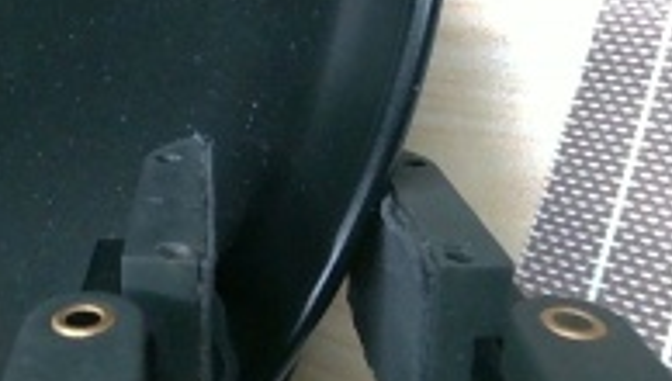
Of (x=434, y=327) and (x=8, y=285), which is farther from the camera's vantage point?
(x=8, y=285)

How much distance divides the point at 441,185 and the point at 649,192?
68mm

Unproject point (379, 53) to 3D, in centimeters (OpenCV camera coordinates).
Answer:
(0.5, -1.6, 8.9)

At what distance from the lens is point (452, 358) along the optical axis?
0.255ft

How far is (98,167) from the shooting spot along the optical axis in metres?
0.153

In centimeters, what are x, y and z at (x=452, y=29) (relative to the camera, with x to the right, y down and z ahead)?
(2.4, -3.5, 16.7)

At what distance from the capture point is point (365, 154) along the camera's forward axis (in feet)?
0.283

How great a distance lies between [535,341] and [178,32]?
0.102 m

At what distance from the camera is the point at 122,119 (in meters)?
0.154

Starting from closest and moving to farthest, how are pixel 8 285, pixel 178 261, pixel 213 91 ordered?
pixel 178 261 → pixel 213 91 → pixel 8 285

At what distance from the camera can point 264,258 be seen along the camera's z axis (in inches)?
3.69

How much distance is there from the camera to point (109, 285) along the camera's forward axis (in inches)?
3.12

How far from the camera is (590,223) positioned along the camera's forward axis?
14.4 cm

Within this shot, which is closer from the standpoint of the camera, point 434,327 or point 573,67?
point 434,327

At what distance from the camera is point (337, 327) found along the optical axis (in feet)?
0.504

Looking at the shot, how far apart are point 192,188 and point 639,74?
0.323 feet

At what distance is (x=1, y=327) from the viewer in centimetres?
14.9

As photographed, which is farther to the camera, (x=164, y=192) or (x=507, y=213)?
(x=507, y=213)

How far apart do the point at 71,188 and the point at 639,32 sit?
0.117 meters

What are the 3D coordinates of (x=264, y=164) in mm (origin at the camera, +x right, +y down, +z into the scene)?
(-10, -4, 107)

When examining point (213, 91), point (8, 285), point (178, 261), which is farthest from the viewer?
point (8, 285)

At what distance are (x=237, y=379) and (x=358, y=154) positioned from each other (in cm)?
2.9
